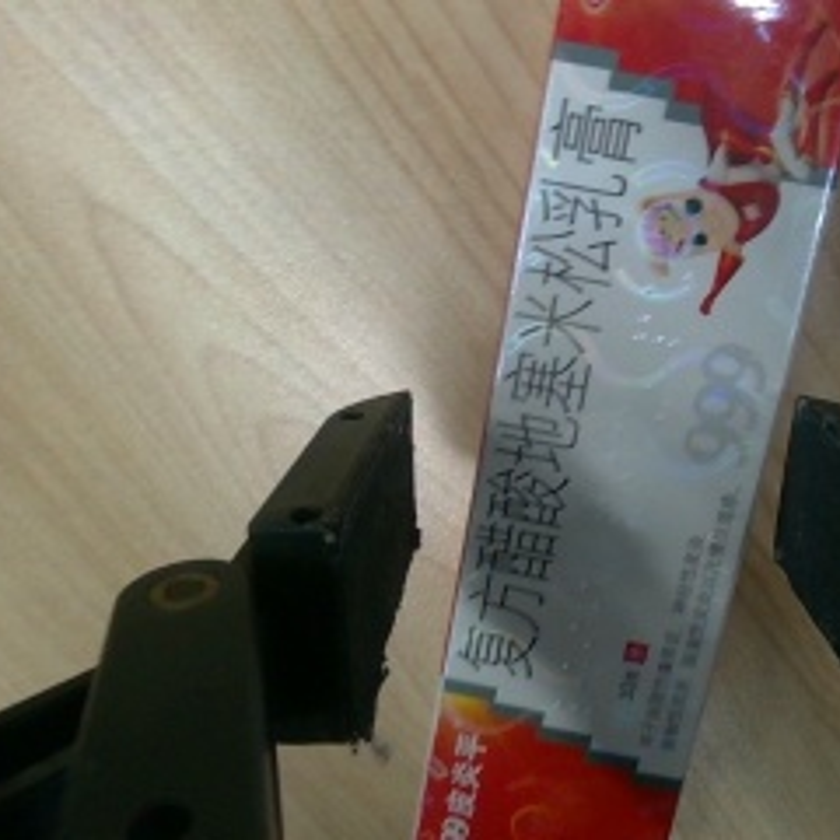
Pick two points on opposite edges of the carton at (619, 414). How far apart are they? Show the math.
Physical size ≈ 3.8 cm
Endpoints: (496, 392), (768, 441)
Size in pixels = √((768 - 496)² + (441 - 392)²) = 276 px
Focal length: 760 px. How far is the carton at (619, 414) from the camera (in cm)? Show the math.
Depth = focal length × physical size / size in pixels = 760 × 3.8 / 276 = 10.5 cm
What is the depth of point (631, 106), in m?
0.097
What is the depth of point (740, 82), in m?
0.095
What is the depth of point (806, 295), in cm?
10.0
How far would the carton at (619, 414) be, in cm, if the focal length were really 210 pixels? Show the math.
Depth = focal length × physical size / size in pixels = 210 × 3.8 / 276 = 2.9 cm
